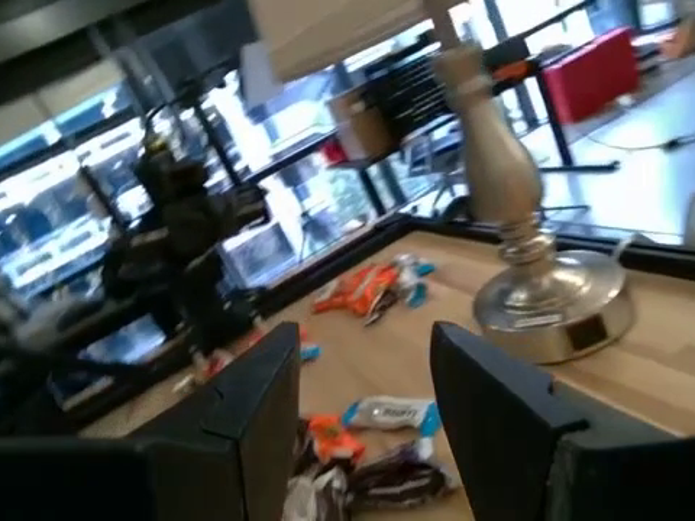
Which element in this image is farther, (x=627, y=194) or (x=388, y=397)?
(x=627, y=194)

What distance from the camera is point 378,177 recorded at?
3.426 metres

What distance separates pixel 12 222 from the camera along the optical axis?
11.318 feet

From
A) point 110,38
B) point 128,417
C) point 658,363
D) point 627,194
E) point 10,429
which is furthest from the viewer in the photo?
point 110,38

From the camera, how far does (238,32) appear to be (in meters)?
3.708

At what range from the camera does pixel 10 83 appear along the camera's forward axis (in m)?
3.308

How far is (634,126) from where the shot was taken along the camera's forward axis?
11.422ft

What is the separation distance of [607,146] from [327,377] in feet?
11.507

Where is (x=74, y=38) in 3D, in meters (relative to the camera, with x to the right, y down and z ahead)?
(-2.033, -1.654, 3.378)

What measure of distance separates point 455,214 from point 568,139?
3.387 meters

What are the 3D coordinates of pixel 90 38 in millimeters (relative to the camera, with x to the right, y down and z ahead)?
(-1929, -1667, 3411)

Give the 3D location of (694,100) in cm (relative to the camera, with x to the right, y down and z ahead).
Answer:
(247.8, -114.6, 344.8)

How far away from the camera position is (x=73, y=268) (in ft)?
11.627

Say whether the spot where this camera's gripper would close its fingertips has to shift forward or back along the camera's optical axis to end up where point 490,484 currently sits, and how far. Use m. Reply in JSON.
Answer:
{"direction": "back", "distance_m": 0.032}

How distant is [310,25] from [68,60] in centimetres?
399.2

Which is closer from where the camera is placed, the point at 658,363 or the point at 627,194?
the point at 658,363

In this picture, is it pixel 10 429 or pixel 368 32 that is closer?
pixel 368 32

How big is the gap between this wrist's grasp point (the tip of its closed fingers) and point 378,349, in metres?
0.417

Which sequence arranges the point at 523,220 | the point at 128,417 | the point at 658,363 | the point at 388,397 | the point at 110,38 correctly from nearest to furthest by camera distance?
the point at 658,363
the point at 523,220
the point at 388,397
the point at 128,417
the point at 110,38

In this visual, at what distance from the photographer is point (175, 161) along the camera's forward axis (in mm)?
584

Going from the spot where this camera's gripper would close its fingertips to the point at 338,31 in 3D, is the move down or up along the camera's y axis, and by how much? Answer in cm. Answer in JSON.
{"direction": "up", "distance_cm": 14.6}

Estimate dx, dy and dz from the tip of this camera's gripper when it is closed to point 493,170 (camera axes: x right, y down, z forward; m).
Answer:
(0.105, -0.088, 0.255)

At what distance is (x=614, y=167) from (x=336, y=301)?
3.013 metres

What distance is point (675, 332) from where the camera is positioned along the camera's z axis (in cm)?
35.6

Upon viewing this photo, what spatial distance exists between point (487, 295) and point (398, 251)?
0.320 m

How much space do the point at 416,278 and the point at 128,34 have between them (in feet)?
12.442

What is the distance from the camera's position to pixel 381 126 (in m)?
2.646
